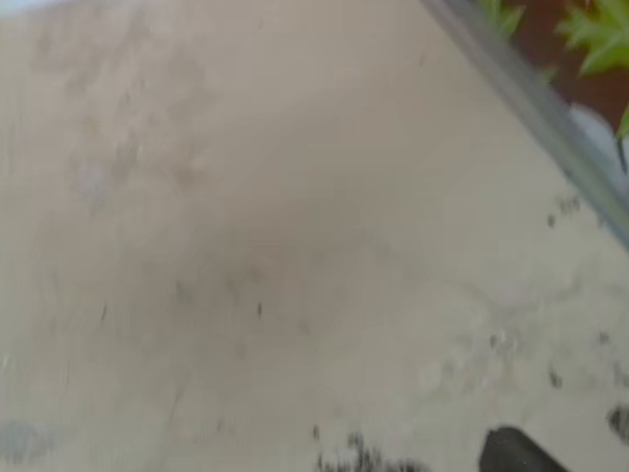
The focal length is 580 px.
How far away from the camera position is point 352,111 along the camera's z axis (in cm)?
34.7

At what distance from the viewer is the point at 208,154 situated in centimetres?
32.3

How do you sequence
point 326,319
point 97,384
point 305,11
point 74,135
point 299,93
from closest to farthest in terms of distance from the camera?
point 97,384, point 326,319, point 74,135, point 299,93, point 305,11

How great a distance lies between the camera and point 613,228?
0.32m

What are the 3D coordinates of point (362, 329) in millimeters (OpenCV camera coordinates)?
(19, 38, 288)

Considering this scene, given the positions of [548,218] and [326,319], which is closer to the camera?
[326,319]

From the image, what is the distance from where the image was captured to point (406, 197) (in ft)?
1.06

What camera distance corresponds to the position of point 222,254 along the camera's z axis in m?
0.30

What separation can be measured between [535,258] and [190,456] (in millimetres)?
185

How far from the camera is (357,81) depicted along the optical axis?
14.07 inches

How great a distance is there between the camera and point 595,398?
0.944ft

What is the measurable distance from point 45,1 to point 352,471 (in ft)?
1.09

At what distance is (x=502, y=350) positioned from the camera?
291 mm

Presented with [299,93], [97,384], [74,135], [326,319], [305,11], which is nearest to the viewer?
[97,384]

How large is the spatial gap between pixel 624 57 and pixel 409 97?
11.1cm

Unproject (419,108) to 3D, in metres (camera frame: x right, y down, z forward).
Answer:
(0.058, -0.071, 0.352)

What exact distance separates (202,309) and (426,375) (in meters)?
0.10

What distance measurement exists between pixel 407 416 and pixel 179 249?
0.407ft

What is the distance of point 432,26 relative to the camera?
0.39 meters

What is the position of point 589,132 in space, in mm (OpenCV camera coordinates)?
(161, -62, 389)

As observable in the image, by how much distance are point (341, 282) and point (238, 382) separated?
0.220 ft

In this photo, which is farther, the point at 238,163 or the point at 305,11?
the point at 305,11

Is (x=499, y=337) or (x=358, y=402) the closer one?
(x=358, y=402)
